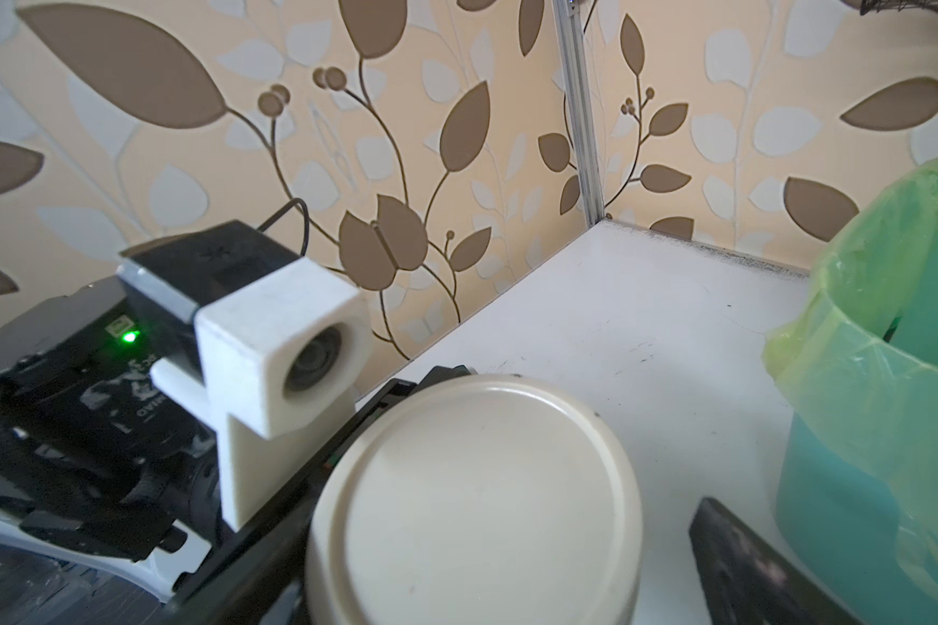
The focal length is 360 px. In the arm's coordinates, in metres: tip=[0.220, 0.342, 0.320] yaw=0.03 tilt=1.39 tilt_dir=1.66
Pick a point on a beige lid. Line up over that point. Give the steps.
Beige lid: at (474, 501)
Going straight down, the gripper lands at: (509, 520)
Gap right in the image ≈ -0.005 m
Gap up in the image ≈ -0.002 m
Image right, in the arm's axes = (cos(yaw), sin(yaw)) = (cos(0.03), sin(0.03)) = (1.000, 0.030)
Image up, in the arm's axes = (-sin(yaw), cos(yaw)) = (-0.030, 1.000)
Move = gap right × image right + gap up × image up = -0.005 × (1.000, 0.030) + (-0.002) × (-0.030, 1.000) = (-0.005, -0.002) m
New position = tip + move = (0.220, 0.342) + (-0.005, -0.002) = (0.215, 0.340) m
Distance to move = √((-0.005)² + (-0.002)²) = 0.005 m
Lined up before moving (within 0.02 m)? 0.005 < 0.02, so yes
